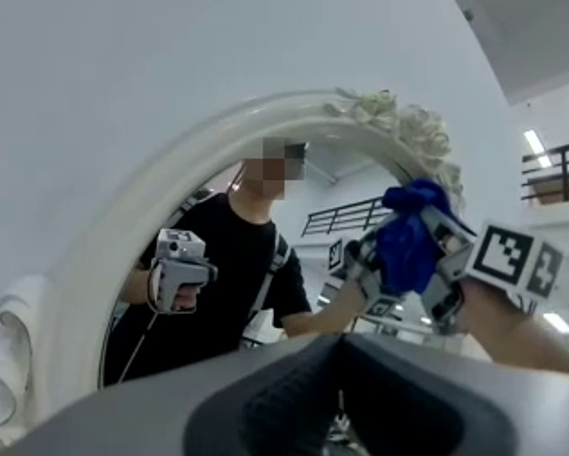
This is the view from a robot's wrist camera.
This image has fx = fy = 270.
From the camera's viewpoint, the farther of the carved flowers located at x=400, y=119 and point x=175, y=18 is the carved flowers located at x=400, y=119.
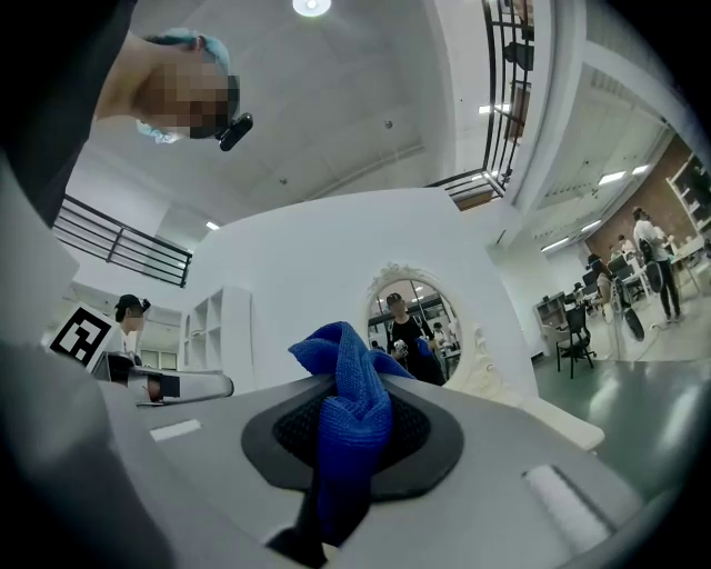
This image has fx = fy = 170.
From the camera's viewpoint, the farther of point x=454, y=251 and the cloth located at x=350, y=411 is point x=454, y=251.
